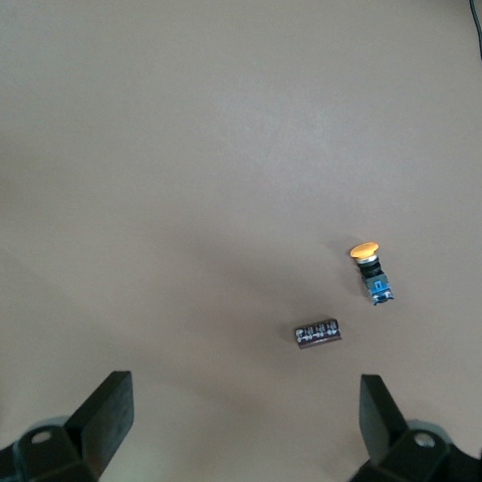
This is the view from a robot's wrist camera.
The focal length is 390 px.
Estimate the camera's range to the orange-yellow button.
51.5 centimetres
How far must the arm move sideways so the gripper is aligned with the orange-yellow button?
right by 13.4 centimetres
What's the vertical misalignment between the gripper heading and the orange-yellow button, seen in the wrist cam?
up by 0.8 centimetres
